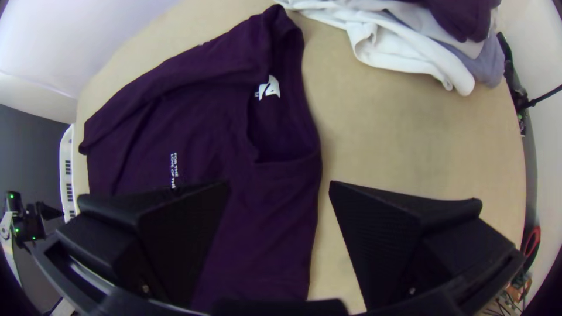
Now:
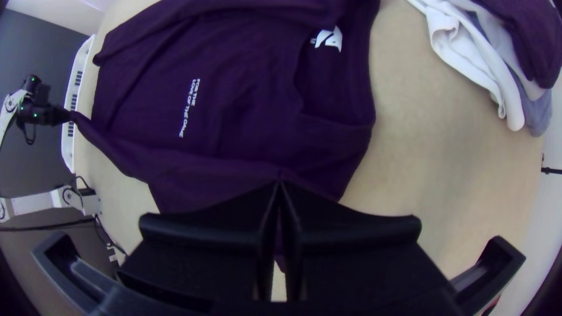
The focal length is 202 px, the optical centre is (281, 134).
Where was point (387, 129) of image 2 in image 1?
[339, 147]
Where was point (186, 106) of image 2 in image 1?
[171, 178]
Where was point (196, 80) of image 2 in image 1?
[174, 154]
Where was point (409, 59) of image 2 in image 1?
[342, 79]
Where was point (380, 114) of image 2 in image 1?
[328, 137]
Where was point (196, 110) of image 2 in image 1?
[180, 180]
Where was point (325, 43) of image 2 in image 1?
[265, 94]
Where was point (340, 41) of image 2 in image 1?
[277, 87]
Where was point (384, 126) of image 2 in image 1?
[335, 145]
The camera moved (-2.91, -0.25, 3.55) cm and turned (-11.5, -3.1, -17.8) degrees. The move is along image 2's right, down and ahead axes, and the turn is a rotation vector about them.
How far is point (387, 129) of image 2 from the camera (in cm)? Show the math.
In image 1: (339, 147)
Lens distortion: too large to triangulate
Estimated depth ≈ 18.1 cm
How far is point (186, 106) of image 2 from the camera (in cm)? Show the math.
In image 1: (171, 178)
Lens distortion: too large to triangulate
Estimated depth ≈ 24.9 cm
